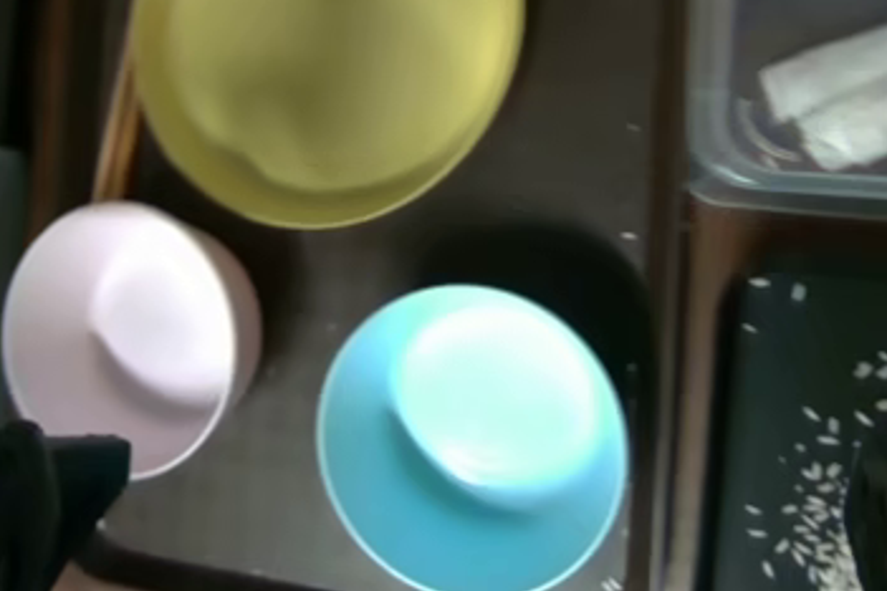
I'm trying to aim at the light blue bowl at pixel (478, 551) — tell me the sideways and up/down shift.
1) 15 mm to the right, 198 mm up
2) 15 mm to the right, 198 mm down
2) 15 mm to the right, 198 mm down
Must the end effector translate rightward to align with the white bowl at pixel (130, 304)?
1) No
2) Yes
1) No
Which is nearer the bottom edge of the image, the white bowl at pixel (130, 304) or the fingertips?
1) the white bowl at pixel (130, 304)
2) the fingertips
2) the fingertips
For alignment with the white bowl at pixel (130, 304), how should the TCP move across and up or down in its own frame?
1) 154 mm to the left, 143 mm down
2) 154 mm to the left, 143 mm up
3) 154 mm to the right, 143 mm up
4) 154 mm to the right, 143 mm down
1) 154 mm to the left, 143 mm down
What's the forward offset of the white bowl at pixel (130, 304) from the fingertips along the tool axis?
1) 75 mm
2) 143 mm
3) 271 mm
3) 271 mm
